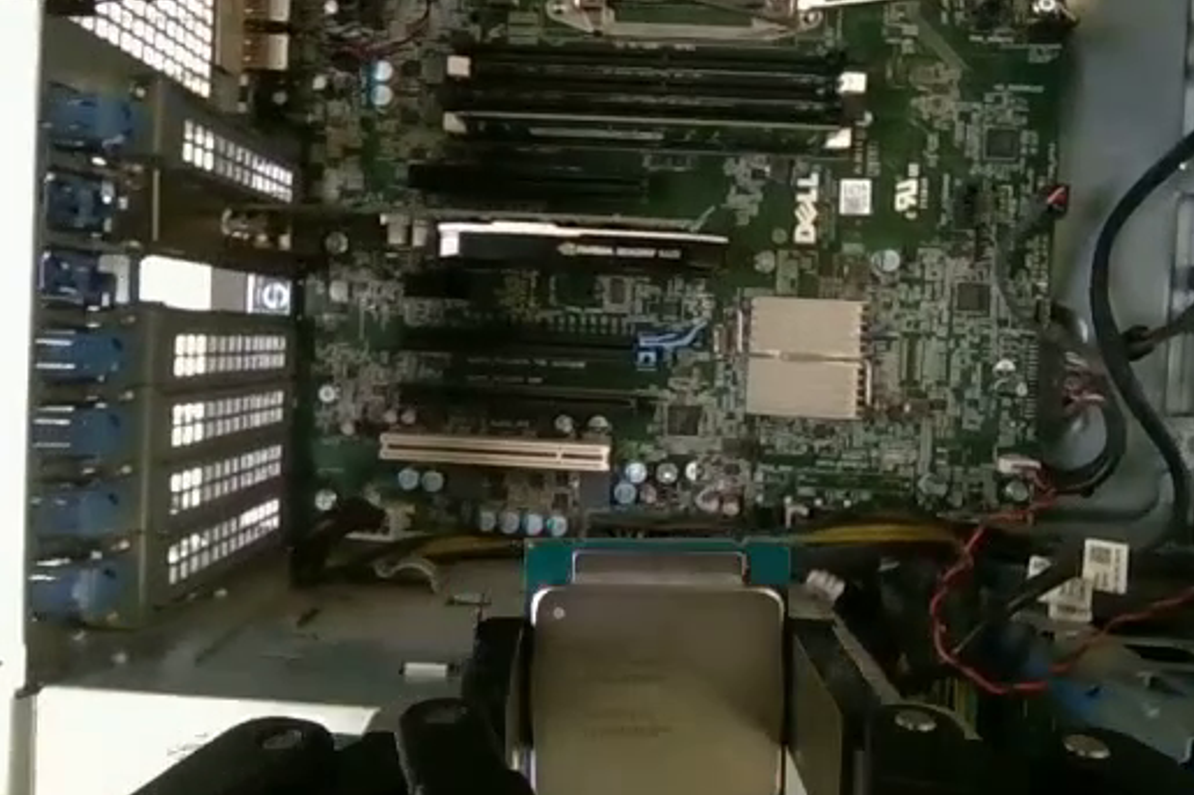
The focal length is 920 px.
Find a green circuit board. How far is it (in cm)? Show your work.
Pixel: (648, 112)
Edges: (321, 170), (1056, 170)
Span in the image = 1056 - 321 = 735 px
Physical span: about 28.0 cm
Depth = focal length * physical span / span in the image = 920 * 28.0 / 735 = 35.0 cm
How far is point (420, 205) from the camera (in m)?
0.35
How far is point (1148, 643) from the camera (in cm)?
28.0
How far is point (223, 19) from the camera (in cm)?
32.0
